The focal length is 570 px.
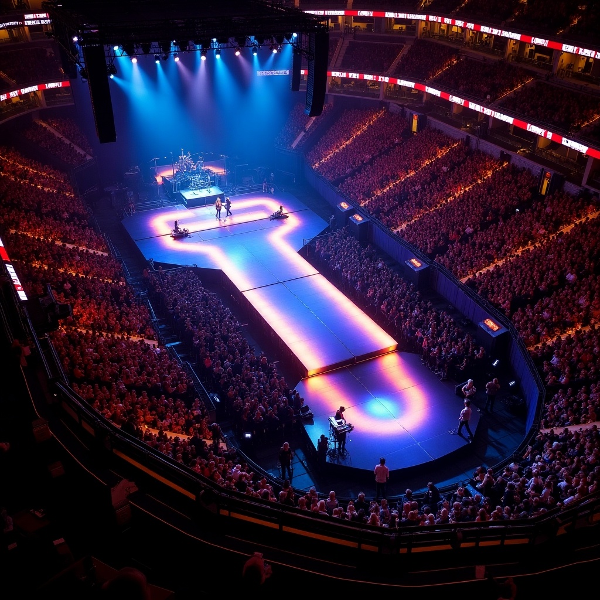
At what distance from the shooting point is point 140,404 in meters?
14.5

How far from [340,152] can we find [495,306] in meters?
17.9

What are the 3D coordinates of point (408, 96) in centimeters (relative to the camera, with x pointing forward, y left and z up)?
(3519, -676, 1263)

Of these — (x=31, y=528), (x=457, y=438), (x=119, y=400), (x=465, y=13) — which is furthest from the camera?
(x=465, y=13)

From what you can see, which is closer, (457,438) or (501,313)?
(457,438)

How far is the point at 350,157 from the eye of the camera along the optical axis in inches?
1345

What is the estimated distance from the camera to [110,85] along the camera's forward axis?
3506 centimetres

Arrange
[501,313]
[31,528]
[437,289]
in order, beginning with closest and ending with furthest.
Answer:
[31,528]
[501,313]
[437,289]

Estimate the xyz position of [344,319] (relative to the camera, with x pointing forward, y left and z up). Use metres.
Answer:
(22.92, -1.79, -0.77)

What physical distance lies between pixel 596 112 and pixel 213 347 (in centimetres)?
1841

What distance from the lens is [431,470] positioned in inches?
639

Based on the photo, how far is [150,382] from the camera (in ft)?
52.3

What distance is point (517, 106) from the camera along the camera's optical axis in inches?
1044

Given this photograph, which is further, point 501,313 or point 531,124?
point 531,124

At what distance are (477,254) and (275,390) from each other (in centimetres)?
1101

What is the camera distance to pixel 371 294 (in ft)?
75.2

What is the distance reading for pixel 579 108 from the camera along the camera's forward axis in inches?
953

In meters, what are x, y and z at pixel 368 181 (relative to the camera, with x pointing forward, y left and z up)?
(31.41, -3.79, 6.56)

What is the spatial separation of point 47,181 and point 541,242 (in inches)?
938

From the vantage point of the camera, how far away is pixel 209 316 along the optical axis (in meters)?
20.9

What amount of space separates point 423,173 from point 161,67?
18321 mm

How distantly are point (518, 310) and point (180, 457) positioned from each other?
12.7 m
